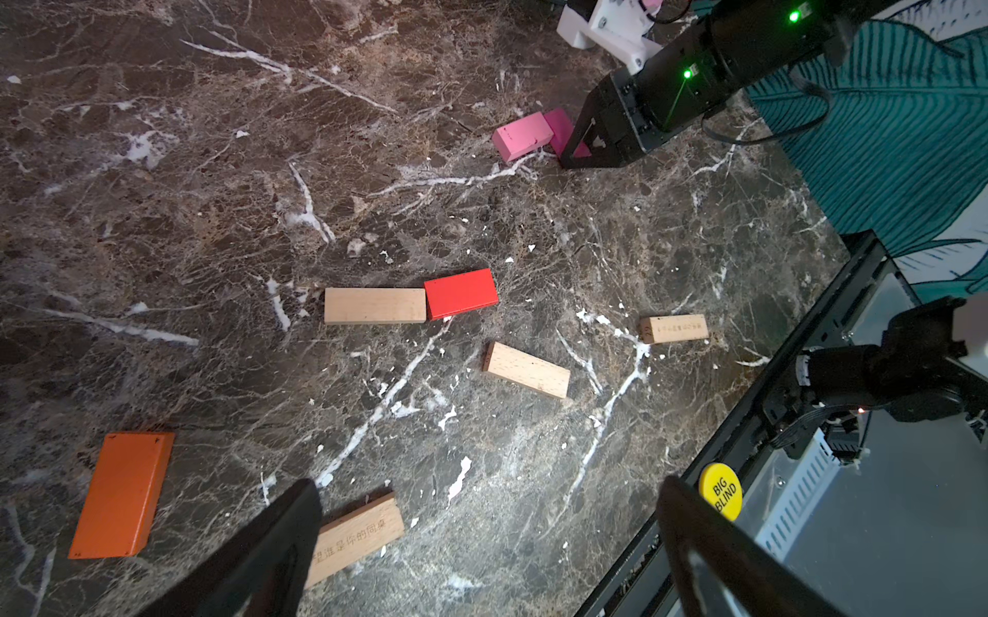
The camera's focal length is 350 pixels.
Quick check: fingertips to the tan block @ (375, 306), along the approach axis, how far in m? Answer: Approx. 0.174m.
how far forward along the approach axis is the orange block @ (123, 493) relative to the finger tips
[m] Answer: 0.067m forward.
How far sideways must you move the gripper to be aligned with the red block @ (460, 293) in m? Answer: Approximately 0.020m left.
